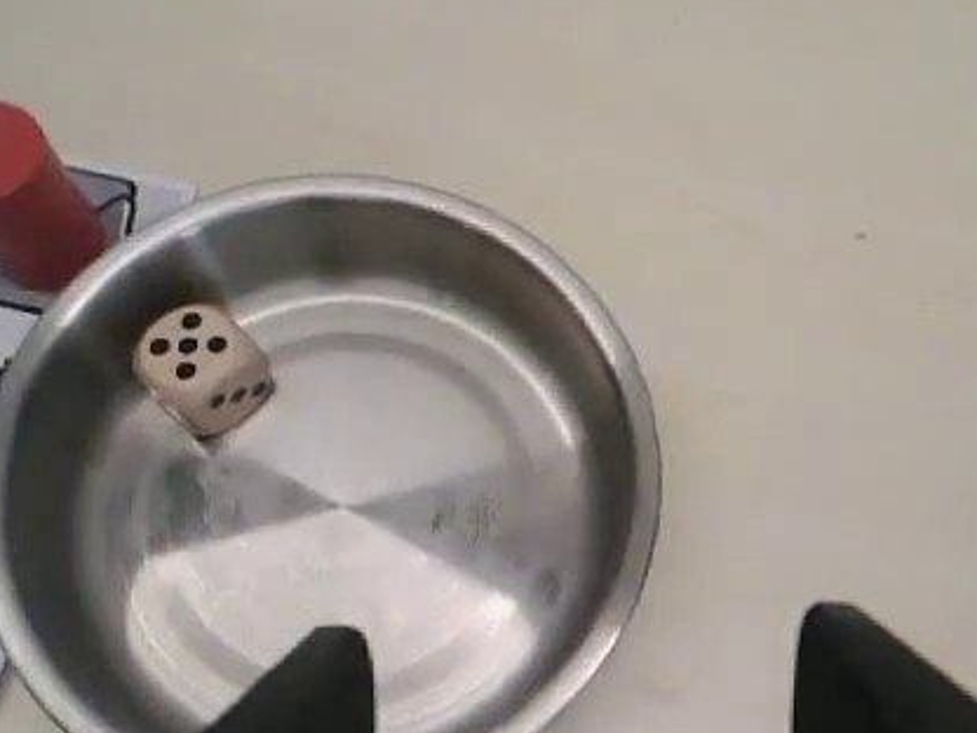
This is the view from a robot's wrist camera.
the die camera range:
329mm
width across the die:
39mm
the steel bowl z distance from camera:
345mm
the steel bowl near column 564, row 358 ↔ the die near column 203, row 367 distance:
104mm
